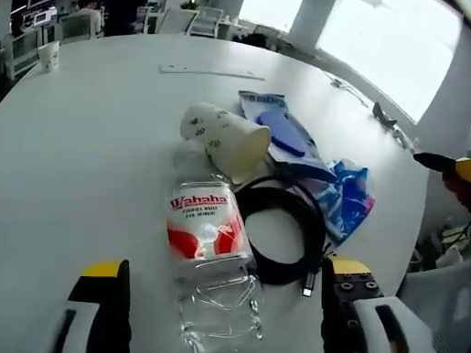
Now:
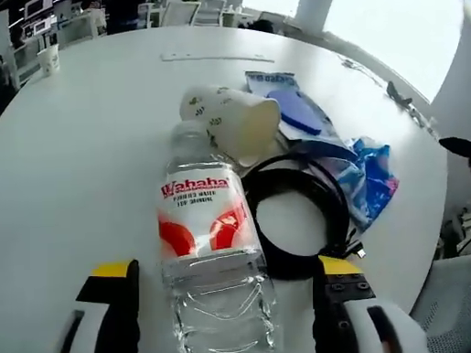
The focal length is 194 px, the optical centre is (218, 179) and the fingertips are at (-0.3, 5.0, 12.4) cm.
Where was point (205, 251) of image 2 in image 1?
[210, 255]
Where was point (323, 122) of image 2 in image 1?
[307, 144]
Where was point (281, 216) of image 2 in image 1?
[267, 229]
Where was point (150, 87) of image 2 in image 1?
[149, 98]
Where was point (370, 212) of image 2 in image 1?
[346, 228]
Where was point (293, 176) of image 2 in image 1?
[278, 196]
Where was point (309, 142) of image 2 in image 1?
[294, 165]
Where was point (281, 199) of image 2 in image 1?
[267, 214]
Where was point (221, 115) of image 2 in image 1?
[220, 138]
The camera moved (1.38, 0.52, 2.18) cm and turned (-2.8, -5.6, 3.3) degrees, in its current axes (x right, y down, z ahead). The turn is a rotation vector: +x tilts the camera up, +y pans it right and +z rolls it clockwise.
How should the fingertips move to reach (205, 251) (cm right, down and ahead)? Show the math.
Match in image 1: (210, 255)
Lens distortion: small
Corrected for the turn = (210, 255) rotated by (2.8, 5.6, -3.3) degrees = (233, 244)
Disparity in x = 233 − 205 = 28 px
Pixels from centre = 233 − 218 = 15 px
Depth = (focal length × move right − pixels from centre × move ahead) ÷ disparity = (194 × 1.38 − 15 × 2.18) ÷ 28 = (267.72 − 32.7) ÷ 28 = 235.02 ÷ 28 = 8.4 cm
Right of the camera ≈ -0.6 cm
Down from the camera ≈ 3.3 cm
From the fingertips = (right, down, depth) − fingertips = (-0.6, 3.3, 8.4) − (-0.3, 5.0, 12.4) = (-0.3, -1.7, -4.0) cm
Between the fingers? maybe
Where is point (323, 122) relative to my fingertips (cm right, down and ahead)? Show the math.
Match in image 1: (307, 144)
Lens distortion: too large to triangulate
Depth ≈ 25.8 cm
Right of the camera ≈ 16.1 cm
Down from the camera ≈ -8.8 cm
From the fingertips = (right, down, depth) − fingertips = (16.1, -8.8, 25.8) − (-0.3, 5.0, 12.4) = (16.4, -13.8, 13.4) cm
Between the fingers? no
